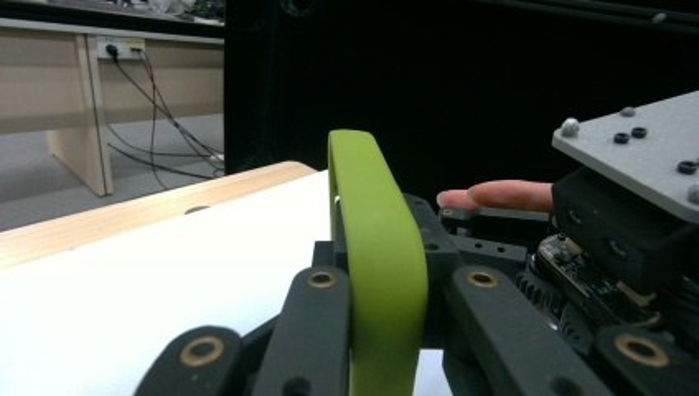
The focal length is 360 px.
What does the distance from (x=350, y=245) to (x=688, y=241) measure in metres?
0.110

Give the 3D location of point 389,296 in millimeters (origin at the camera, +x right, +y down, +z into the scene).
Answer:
(9, 21, 77)

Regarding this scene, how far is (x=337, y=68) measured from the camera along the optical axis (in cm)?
125.0

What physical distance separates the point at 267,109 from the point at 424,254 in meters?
1.422

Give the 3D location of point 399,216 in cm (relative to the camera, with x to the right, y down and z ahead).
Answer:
(1.2, 0.4, 8.7)

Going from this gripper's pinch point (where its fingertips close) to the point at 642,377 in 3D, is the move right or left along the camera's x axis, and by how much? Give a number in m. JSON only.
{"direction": "right", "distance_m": 0.032}

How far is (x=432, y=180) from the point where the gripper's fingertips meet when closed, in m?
1.063

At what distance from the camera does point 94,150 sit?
1.484 m

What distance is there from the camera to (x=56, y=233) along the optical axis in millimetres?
390

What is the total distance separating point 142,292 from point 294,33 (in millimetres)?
1206

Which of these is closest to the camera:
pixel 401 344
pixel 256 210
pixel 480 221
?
pixel 401 344

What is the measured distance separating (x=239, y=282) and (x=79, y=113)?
4.798ft

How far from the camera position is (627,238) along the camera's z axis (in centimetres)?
12.0

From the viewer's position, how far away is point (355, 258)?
0.078 m

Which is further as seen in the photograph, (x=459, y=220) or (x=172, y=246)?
(x=172, y=246)

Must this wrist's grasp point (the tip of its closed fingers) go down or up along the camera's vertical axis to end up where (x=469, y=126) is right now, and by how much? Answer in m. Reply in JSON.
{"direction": "up", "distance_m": 0.215}

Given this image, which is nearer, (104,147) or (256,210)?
(256,210)

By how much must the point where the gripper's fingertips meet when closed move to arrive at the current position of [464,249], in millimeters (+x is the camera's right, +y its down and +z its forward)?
(45, 17, 56)

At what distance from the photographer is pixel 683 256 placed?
0.376 ft

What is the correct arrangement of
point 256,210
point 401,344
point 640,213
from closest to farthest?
point 401,344 → point 640,213 → point 256,210

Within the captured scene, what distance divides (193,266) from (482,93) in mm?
878

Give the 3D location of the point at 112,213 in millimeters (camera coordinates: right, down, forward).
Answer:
(-293, 18, 441)

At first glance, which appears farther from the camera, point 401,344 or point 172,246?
point 172,246

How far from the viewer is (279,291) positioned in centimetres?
35.0

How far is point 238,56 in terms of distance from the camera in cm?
129.0

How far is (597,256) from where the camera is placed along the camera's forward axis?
0.453 ft

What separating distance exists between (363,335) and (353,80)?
1230 millimetres
